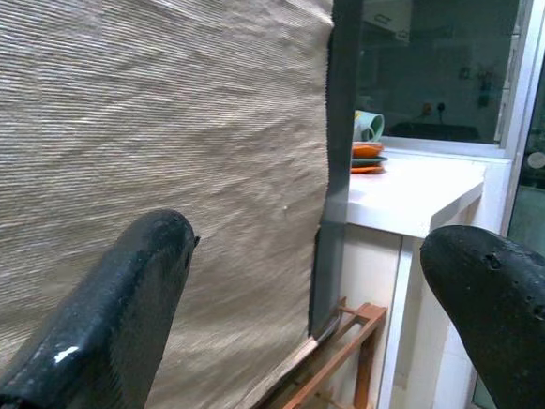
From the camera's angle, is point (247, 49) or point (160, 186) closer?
point (160, 186)

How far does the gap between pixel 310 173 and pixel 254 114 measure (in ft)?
0.324

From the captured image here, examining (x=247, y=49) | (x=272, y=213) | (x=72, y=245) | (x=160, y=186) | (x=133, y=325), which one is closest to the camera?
(x=133, y=325)

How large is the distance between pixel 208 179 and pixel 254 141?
0.053 meters

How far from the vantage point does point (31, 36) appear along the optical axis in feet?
0.538

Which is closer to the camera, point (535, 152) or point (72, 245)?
point (72, 245)

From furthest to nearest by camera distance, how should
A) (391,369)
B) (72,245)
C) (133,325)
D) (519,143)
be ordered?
(519,143), (391,369), (72,245), (133,325)

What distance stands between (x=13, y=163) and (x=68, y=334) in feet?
0.473

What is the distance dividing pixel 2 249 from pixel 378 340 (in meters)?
0.550

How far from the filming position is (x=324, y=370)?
0.450m

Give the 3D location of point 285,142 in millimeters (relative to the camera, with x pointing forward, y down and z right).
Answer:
(319, -52, 11)

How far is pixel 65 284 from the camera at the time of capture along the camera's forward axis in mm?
193

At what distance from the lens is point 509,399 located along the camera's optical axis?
0.226ft

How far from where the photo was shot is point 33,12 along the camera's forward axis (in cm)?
16.3

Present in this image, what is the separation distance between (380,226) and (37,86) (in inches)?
19.35

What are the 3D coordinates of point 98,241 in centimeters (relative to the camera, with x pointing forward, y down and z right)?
(20.2, 2.0, -9.2)

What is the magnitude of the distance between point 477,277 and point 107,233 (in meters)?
0.183

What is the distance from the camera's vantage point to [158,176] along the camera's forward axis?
0.223m

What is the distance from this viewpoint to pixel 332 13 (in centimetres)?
35.3

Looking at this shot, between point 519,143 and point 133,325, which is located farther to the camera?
point 519,143

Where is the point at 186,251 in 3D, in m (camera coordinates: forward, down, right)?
(0.096, 0.012, -0.022)

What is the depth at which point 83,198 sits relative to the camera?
19.1cm

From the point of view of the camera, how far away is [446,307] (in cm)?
9.0
